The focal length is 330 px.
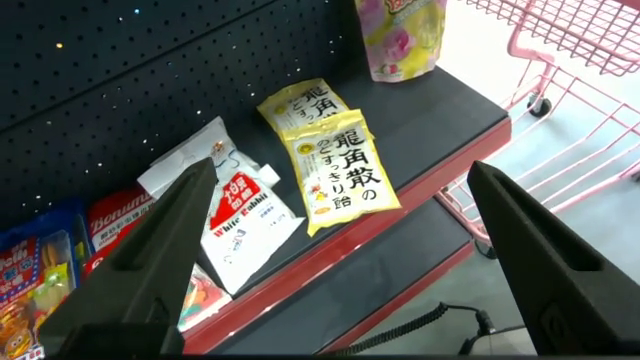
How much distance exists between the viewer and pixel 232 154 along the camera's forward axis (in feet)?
1.643

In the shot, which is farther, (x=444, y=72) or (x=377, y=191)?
(x=444, y=72)

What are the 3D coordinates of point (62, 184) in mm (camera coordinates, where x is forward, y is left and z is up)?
(511, 397, 5)

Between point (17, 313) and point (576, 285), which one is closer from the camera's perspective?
point (576, 285)

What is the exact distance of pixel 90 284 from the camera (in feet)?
0.244

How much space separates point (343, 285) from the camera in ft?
2.684

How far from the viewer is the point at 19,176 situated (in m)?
0.470

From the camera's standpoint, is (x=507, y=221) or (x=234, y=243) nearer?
(x=507, y=221)

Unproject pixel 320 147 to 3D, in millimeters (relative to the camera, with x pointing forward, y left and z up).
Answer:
(519, -2, 62)

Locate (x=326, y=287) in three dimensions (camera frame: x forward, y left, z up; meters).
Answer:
(0.819, -0.018, -0.248)

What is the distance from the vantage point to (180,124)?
0.554 metres

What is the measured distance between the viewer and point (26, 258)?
0.469 meters

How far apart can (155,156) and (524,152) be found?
1.066 meters

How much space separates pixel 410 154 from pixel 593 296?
1.521ft

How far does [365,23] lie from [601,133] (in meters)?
0.982

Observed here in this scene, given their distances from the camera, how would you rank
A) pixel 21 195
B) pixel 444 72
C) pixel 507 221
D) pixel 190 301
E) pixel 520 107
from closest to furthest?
pixel 507 221, pixel 190 301, pixel 21 195, pixel 444 72, pixel 520 107

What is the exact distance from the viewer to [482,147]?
21.25 inches

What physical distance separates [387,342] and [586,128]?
934 mm

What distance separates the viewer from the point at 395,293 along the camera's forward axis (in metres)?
0.799

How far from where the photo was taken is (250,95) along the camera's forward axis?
0.591 meters

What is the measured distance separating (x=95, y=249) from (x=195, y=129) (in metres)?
0.240

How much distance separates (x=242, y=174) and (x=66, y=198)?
11.75 inches

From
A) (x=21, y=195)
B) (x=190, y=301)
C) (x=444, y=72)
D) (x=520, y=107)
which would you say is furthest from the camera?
(x=520, y=107)
